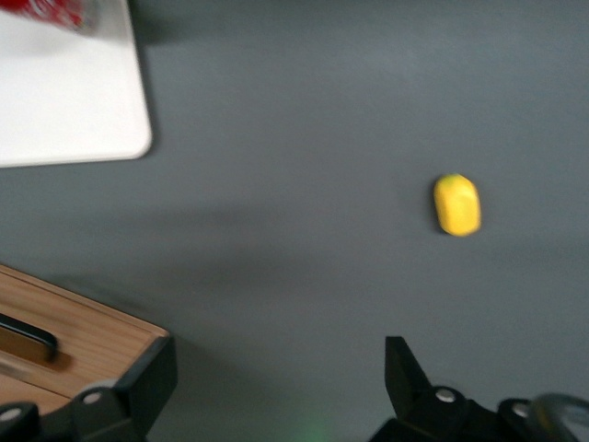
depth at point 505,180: 47.0 centimeters.
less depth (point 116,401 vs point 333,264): Point 116,401.
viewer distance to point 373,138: 46.1 centimeters.
